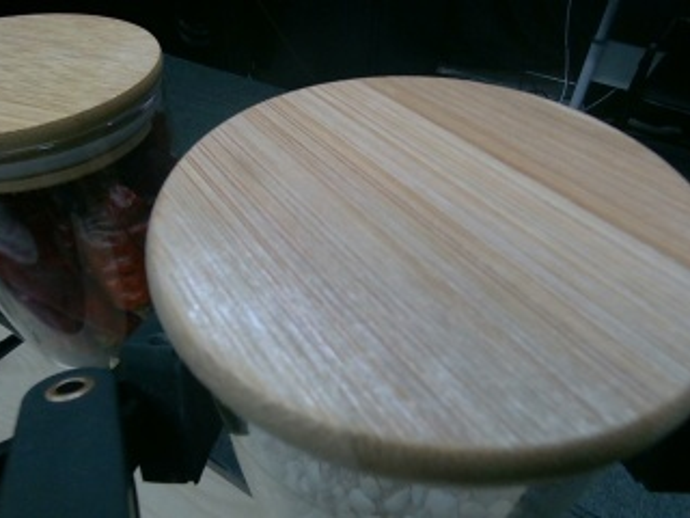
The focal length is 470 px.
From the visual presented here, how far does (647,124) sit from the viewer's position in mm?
1908

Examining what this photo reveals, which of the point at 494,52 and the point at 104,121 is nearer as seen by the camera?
the point at 104,121

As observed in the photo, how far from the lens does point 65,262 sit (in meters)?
0.12

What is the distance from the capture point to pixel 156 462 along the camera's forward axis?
8.3 cm

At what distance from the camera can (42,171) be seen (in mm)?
102

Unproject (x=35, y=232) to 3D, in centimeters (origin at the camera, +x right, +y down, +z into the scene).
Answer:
(-7.5, -0.7, 11.5)

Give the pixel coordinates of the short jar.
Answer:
[438,324]

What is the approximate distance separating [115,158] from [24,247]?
0.03 meters

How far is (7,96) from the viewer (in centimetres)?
10.0

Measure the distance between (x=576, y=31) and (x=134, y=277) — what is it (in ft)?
6.90

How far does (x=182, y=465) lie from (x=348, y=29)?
6.318 ft

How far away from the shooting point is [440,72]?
2218 mm

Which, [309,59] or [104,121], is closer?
[104,121]

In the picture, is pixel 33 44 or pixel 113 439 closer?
pixel 113 439

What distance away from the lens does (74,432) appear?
0.214ft

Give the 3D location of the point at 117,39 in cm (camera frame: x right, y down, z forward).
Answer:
(-5.9, -5.7, 12.3)

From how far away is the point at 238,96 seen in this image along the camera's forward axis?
11.46 inches

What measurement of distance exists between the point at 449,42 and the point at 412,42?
0.754 ft
